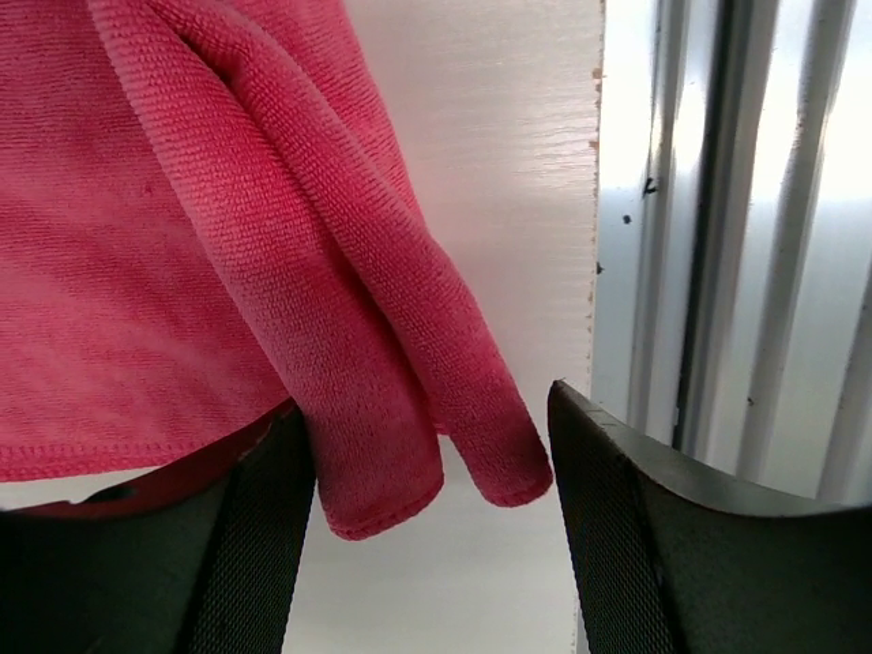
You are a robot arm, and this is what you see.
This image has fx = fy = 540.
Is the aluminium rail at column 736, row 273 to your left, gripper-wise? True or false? False.
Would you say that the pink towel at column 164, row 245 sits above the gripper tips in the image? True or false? True.
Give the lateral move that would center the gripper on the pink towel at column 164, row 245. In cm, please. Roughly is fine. 8 cm left.
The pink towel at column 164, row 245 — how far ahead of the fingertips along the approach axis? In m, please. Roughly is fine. 0.04 m.
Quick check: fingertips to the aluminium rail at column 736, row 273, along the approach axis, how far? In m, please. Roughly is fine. 0.04 m.
